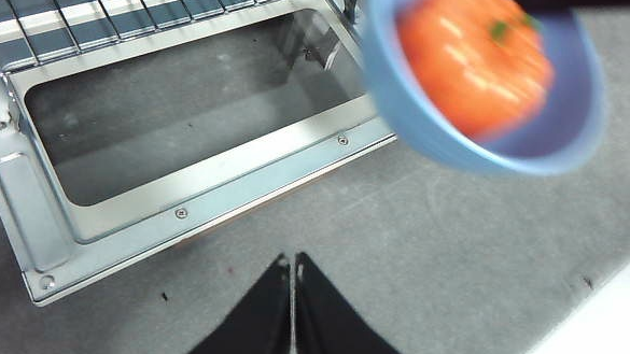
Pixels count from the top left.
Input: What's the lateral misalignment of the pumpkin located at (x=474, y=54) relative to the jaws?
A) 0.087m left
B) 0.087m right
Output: B) 0.087m right
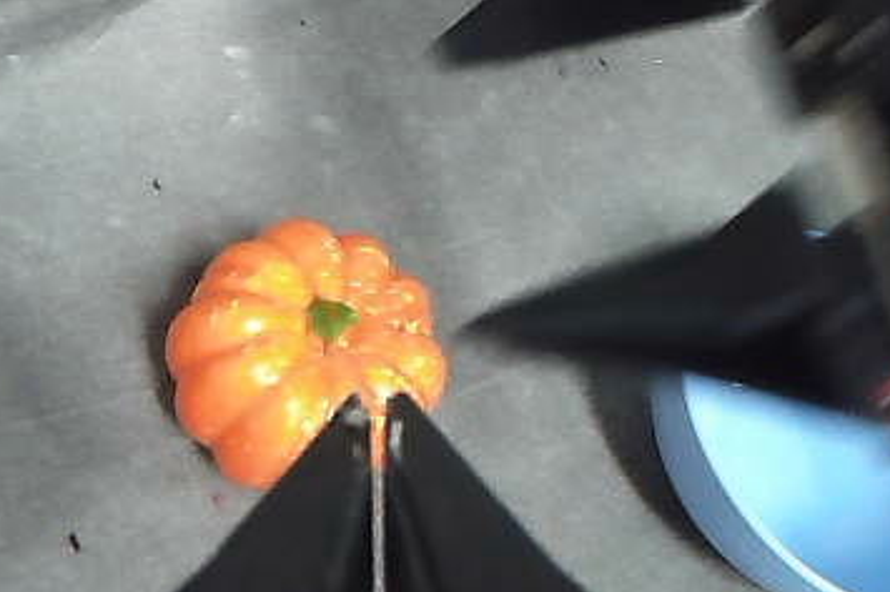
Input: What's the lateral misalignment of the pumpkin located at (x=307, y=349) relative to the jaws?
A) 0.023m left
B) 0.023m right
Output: A) 0.023m left
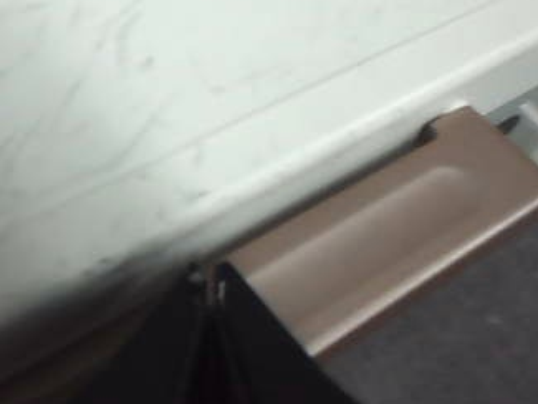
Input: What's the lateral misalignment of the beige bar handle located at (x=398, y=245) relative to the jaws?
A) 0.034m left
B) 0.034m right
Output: B) 0.034m right
